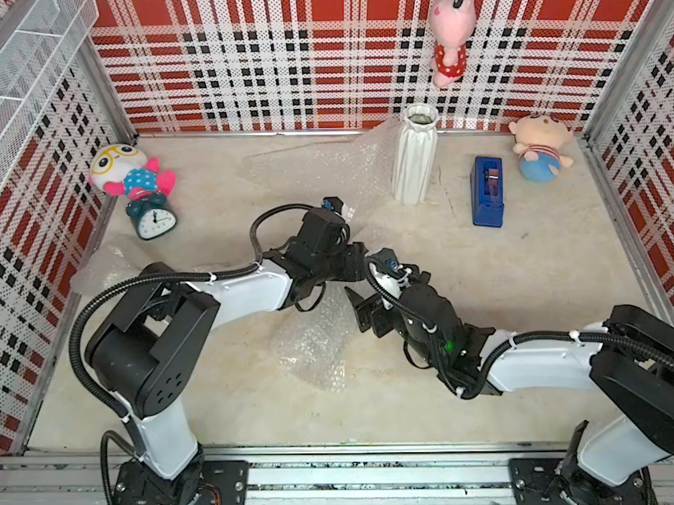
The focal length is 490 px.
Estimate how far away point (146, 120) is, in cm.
124.6
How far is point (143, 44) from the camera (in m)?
1.07
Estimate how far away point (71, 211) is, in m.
1.03
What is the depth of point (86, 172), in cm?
108.5
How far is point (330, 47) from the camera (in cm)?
109.6
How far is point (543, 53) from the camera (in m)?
1.11
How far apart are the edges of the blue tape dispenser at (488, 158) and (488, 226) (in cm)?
15.2
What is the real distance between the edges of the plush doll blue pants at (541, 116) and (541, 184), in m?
0.16
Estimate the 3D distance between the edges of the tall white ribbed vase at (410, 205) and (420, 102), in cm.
23.9
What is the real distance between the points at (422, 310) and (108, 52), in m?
0.89
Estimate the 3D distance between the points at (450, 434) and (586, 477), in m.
0.22
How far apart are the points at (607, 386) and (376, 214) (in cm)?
65.9
